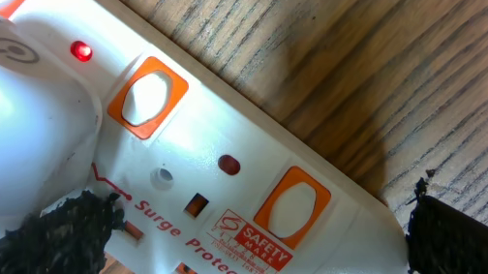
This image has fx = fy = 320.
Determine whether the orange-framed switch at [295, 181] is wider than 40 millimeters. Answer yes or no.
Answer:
no
